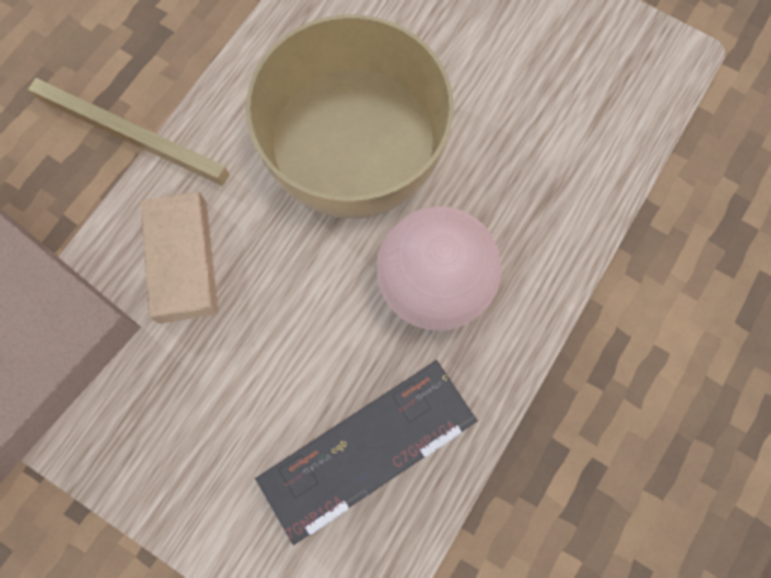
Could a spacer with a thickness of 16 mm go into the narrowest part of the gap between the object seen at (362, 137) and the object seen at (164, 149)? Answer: yes
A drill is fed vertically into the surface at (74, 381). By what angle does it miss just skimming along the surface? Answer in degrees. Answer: 0°
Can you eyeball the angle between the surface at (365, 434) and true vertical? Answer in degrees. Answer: 90°
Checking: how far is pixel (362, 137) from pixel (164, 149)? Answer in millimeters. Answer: 123 mm
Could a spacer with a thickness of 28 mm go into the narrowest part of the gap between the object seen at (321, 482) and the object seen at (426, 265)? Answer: no
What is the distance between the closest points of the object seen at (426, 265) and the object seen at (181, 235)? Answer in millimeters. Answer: 98 mm
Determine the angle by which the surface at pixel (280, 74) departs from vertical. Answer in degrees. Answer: 8°
